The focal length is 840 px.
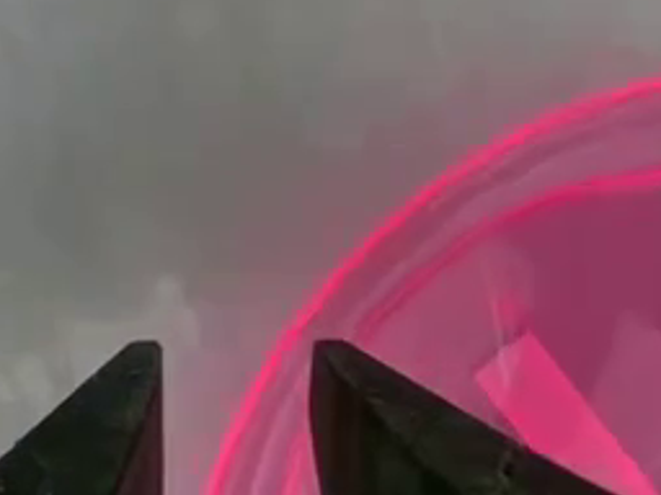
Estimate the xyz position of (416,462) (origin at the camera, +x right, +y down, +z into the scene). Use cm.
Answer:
(0.7, 1.8, 7.3)

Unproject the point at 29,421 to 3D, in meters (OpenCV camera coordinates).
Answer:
(-0.046, 0.027, 0.123)

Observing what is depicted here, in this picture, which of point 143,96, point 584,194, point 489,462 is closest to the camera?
point 489,462

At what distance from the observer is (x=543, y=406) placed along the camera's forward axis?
0.500 ft

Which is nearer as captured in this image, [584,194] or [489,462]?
[489,462]

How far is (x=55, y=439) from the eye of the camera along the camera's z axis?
74mm

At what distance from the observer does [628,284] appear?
0.151 metres

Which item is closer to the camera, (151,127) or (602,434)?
(151,127)

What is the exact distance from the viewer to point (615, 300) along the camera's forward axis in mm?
151

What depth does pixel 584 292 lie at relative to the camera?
0.149 m

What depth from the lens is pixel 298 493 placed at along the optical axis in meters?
0.143

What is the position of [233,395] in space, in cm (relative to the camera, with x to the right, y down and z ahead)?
(-1.6, 2.4, 13.3)

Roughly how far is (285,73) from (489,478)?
0.070 metres

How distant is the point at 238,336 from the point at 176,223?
21 millimetres

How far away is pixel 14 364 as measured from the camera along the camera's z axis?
0.120m

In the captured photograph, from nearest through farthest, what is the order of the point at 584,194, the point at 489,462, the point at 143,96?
the point at 489,462 → the point at 143,96 → the point at 584,194

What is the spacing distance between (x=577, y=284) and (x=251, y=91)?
65 millimetres

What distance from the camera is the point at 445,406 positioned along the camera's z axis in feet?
0.286

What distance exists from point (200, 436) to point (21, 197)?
0.048 metres

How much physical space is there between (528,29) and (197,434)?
80mm

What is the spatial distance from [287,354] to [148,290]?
25 millimetres

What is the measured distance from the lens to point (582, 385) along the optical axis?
154 millimetres

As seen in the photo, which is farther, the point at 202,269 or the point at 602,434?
the point at 602,434
